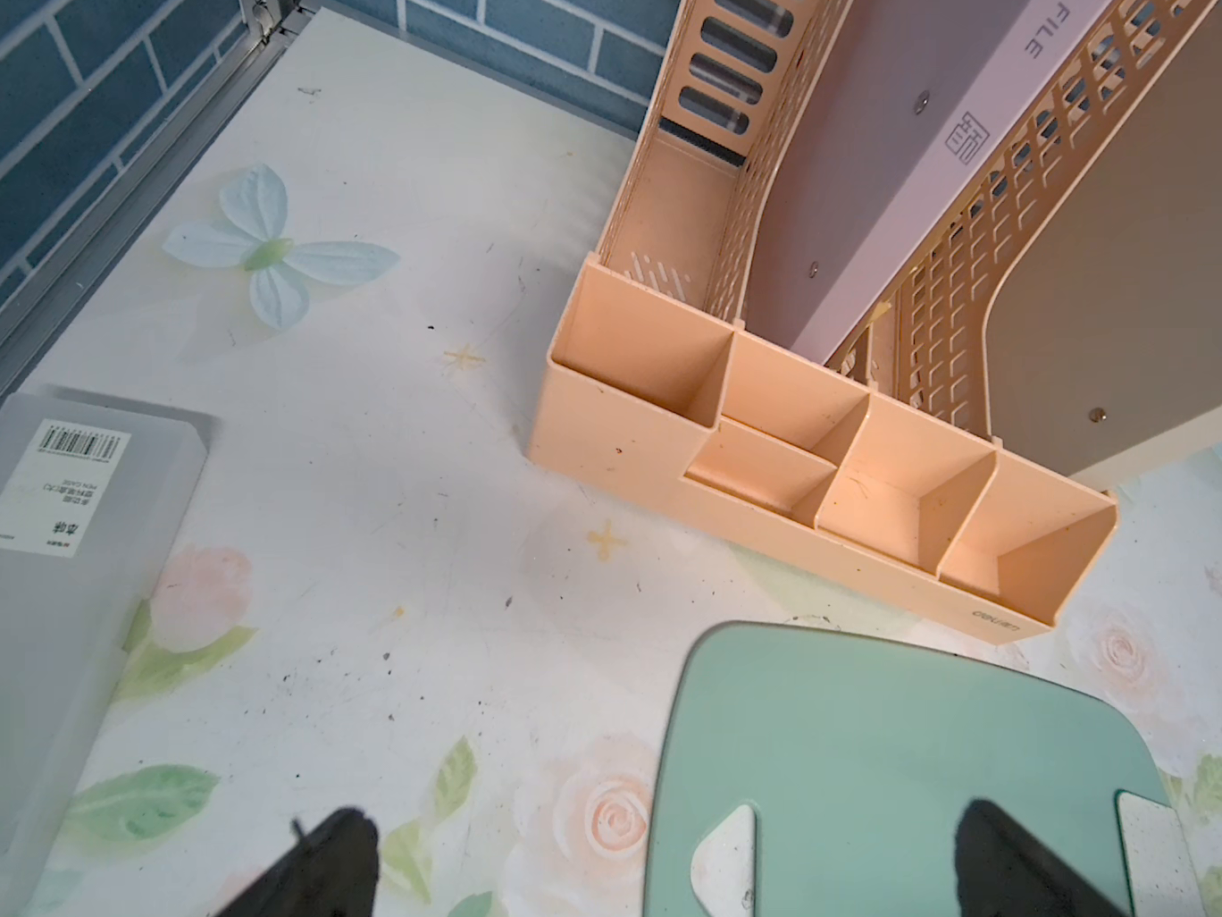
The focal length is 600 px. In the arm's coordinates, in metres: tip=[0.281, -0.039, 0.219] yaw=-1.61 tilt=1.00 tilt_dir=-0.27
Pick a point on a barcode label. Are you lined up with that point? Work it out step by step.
Barcode label: pixel (56, 488)
Where the gripper would land, going straight down: (508, 816)
Error right in the picture ≈ -0.203 m
Error up in the picture ≈ 0.114 m
Picture right, in the arm's axes = (cos(yaw), sin(yaw)) = (cos(-1.61), sin(-1.61)) = (-0.039, -0.999)
Picture up, in the arm's axes = (-sin(yaw), cos(yaw)) = (0.999, -0.039)
Move = error right * picture right + error up * picture up = -0.203 * (-0.039, -0.999) + 0.114 * (0.999, -0.039) = (0.122, 0.198) m
Target = tip + move = (0.281, -0.039) + (0.122, 0.198) = (0.403, 0.159) m
Distance to move = sqrt(0.122^2 + 0.198^2) = 0.233 m
Lined up (within 0.02 m)? 0.233 >= 0.02, so no
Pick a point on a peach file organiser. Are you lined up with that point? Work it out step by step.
Peach file organiser: pixel (828, 439)
Where the gripper would land, going straight down: (508, 816)
Error right in the picture ≈ 0.149 m
Error up in the picture ≈ 0.175 m
Picture right, in the arm's axes = (cos(yaw), sin(yaw)) = (cos(-1.61), sin(-1.61)) = (-0.039, -0.999)
Picture up, in the arm's axes = (-sin(yaw), cos(yaw)) = (0.999, -0.039)
Move = error right * picture right + error up * picture up = 0.149 * (-0.039, -0.999) + 0.175 * (0.999, -0.039) = (0.169, -0.156) m
Target = tip + move = (0.281, -0.039) + (0.169, -0.156) = (0.450, -0.195) m
Distance to move = sqrt(0.169^2 + (-0.156)^2) = 0.230 m
Lined up (within 0.02 m)? 0.230 >= 0.02, so no
